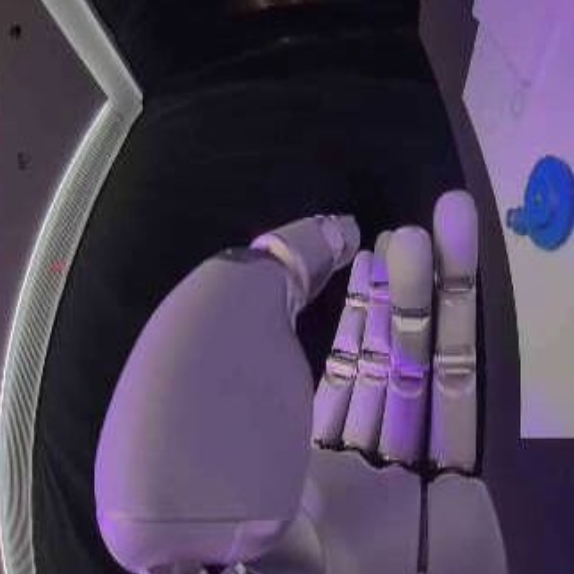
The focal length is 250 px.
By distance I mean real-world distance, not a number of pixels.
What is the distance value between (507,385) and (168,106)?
5.199ft

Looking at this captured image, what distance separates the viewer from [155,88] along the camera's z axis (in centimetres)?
126.6

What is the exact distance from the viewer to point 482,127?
0.805 feet

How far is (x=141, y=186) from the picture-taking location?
97.9cm

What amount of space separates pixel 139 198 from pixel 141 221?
0.132 metres

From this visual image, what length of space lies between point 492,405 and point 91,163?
1.854 m

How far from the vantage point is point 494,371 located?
21.9 cm

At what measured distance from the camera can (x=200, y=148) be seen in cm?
87.3

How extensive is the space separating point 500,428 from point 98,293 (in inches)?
51.49

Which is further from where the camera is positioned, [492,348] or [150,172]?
[150,172]

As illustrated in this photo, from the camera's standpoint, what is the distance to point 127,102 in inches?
47.27

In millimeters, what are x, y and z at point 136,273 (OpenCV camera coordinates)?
(-569, -48, 819)

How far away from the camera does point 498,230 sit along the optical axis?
0.749 ft

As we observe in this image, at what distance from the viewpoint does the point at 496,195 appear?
0.223 m

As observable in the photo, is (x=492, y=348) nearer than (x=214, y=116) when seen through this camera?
Yes

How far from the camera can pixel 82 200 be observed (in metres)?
1.141

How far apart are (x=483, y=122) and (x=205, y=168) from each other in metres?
0.822

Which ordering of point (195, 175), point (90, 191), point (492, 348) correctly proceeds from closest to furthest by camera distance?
point (492, 348)
point (195, 175)
point (90, 191)

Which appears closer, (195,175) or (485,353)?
(485,353)

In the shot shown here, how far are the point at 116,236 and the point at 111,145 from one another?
0.659 meters

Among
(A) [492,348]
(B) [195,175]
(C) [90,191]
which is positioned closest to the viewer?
(A) [492,348]

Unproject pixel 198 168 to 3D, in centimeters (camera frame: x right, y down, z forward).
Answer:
(-32.8, -35.7, 83.8)

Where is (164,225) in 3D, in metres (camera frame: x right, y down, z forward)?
(-0.447, -0.185, 0.822)
